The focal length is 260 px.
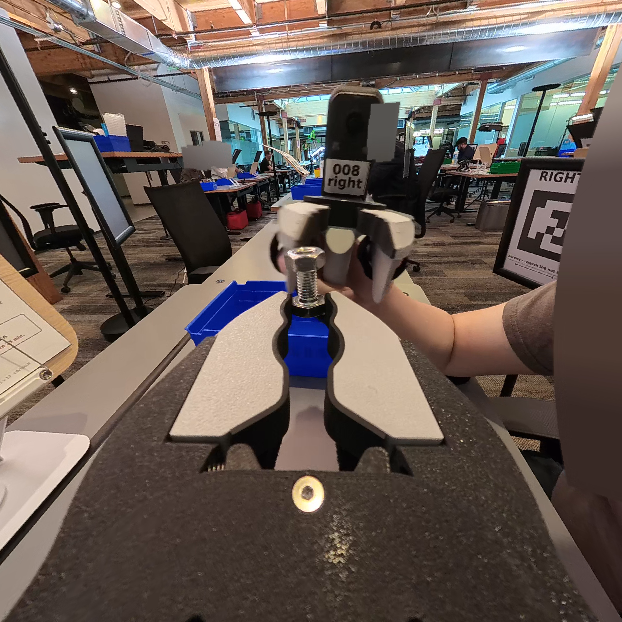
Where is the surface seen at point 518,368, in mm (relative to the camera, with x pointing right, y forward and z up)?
(273, 344, -76)

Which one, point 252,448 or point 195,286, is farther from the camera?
point 195,286

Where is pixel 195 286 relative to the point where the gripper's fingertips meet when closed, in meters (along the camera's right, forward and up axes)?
(-0.382, 0.722, 0.072)

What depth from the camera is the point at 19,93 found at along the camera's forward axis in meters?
1.265

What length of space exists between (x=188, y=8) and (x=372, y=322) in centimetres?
702.4

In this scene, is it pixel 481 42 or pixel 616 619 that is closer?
pixel 616 619

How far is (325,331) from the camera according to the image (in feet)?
1.956

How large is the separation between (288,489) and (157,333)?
0.683 metres

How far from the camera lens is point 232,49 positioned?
14.791 feet

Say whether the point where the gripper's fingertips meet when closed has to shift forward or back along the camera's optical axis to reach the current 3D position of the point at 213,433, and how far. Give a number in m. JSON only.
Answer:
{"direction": "back", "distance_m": 0.081}

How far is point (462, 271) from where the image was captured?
2593mm

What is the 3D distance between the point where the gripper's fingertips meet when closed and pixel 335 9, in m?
6.362

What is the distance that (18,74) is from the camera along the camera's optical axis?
3719 millimetres

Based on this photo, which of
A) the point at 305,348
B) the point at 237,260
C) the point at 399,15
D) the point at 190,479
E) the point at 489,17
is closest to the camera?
the point at 190,479

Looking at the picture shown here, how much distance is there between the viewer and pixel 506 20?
12.917ft

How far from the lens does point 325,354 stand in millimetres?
431

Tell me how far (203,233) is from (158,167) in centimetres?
144.4

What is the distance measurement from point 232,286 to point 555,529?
2.045 feet

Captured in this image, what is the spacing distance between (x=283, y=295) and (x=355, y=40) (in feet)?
20.217

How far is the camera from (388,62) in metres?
4.748

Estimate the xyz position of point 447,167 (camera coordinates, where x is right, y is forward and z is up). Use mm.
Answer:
(2438, 4660, 2560)

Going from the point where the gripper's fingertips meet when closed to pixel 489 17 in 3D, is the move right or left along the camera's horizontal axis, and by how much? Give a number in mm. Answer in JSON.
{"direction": "right", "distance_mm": 2704}

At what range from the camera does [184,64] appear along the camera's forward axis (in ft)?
15.334

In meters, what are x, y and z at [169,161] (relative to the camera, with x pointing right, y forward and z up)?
(-1.410, 2.602, 1.490)

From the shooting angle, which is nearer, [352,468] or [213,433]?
[213,433]

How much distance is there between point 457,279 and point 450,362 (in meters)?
2.382

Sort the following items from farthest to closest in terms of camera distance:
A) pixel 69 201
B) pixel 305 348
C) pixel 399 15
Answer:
pixel 399 15, pixel 69 201, pixel 305 348
